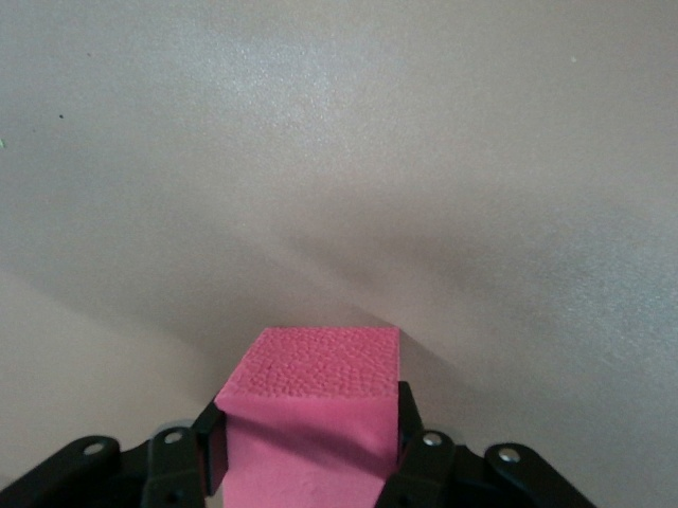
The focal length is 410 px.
[request] Which object lies further away from the lens, the surface at (218, 284) or the surface at (432, 442)?
[reply] surface at (218, 284)
[request] Report the depth value at the surface at (128, 458). [centimetres] Leave out the unit.
[reply] 11.1
[request] The surface at (237, 88) — depth? [centimetres] Leave out the unit.
[reply] 16.4
[request] what depth is the surface at (406, 482) at
[centimetres] Leave out the unit.
[reply] 9.0
[request] Need depth of the surface at (335, 483) from the camera. [centimetres] Leave out the unit.
[reply] 13.1
